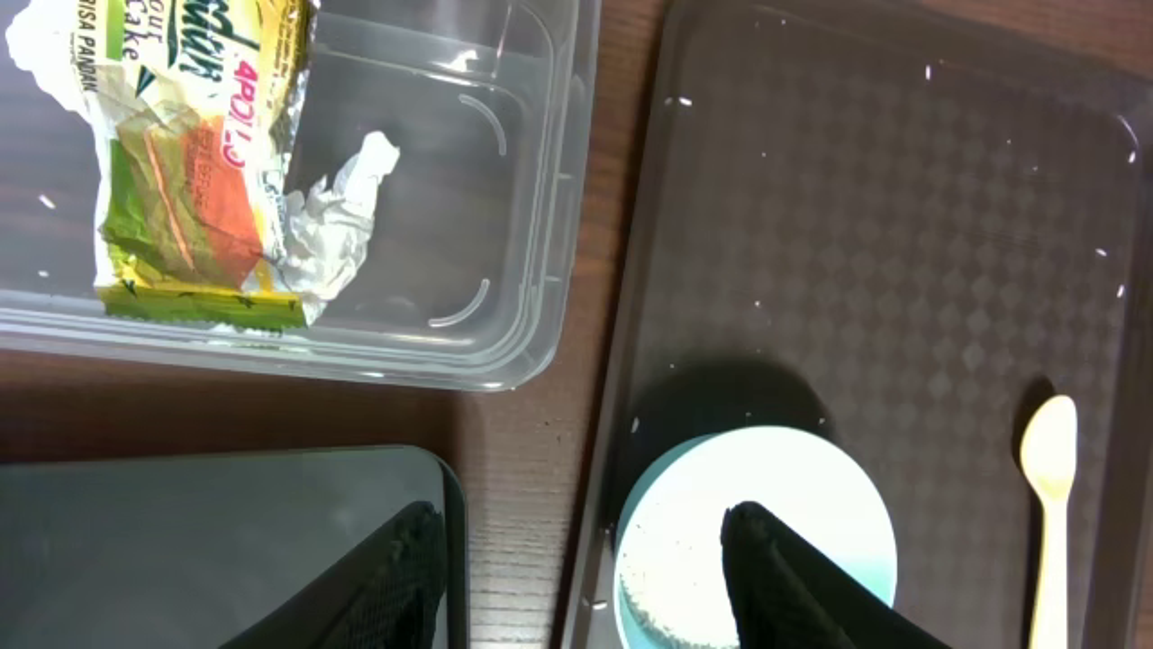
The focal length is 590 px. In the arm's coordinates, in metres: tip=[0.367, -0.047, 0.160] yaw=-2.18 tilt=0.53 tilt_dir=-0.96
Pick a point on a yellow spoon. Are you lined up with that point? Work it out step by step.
Yellow spoon: pixel (1051, 433)
Where the gripper would land: (501, 413)
Gap right in the image ~ 0.281 m
Gap up in the image ~ -0.011 m
Image right, in the arm's axes = (cos(yaw), sin(yaw)) = (cos(-2.18), sin(-2.18)) = (-0.572, -0.820)
Image up, in the arm's axes = (-sin(yaw), cos(yaw)) = (0.820, -0.572)
Move = gap right * image right + gap up * image up = 0.281 * (-0.572, -0.820) + (-0.011) * (0.820, -0.572) = (-0.170, -0.224) m
Goal = tip + move = (0.367, -0.047) + (-0.170, -0.224) = (0.197, -0.271) m
Length of the move = sqrt((-0.170)**2 + (-0.224)**2) = 0.281 m
Lined up (within 0.02 m)? 0.281 >= 0.02, so no
